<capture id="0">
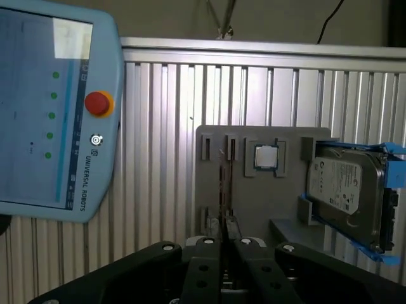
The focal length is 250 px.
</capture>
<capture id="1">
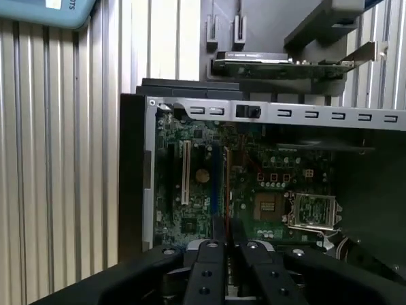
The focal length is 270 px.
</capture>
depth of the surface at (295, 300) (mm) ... 73
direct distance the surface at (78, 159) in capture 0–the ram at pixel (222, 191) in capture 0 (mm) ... 209
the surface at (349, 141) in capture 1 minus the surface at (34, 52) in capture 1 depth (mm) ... -132
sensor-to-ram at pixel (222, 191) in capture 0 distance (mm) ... 377
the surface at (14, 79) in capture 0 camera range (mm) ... 337
